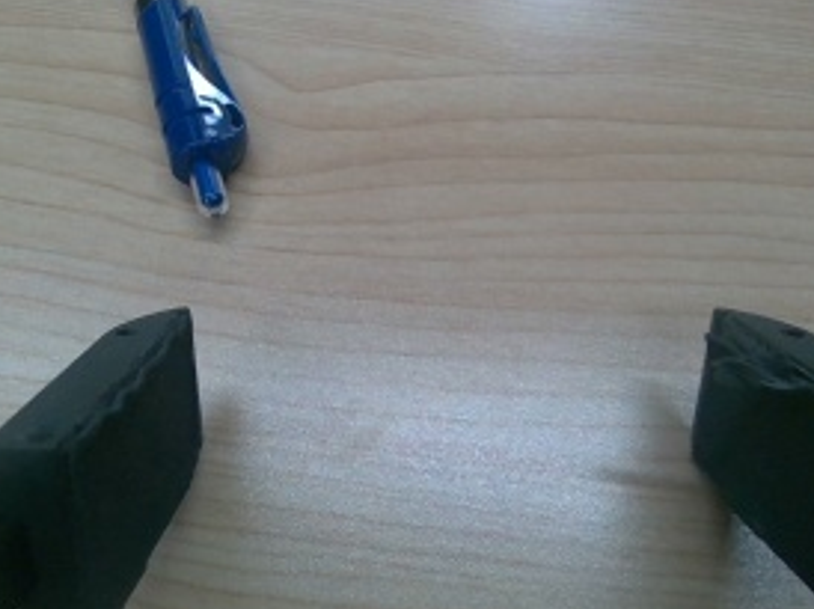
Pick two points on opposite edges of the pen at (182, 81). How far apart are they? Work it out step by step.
Real span ≈ 1.4 cm
Opposite edges: (154, 88), (223, 71)
Apparent span = √((223 - 154)² + (88 - 71)²) = 71 px
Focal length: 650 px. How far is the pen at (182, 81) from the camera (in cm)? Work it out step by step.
Distance = focal length · real span / apparent span = 650 · 1.4 / 71 = 12.8 cm
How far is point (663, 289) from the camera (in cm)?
11.8
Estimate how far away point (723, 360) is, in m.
0.081
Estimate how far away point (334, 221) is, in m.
0.124
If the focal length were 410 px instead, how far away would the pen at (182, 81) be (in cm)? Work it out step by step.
Distance = focal length · real span / apparent span = 410 · 1.4 / 71 = 8.1 cm
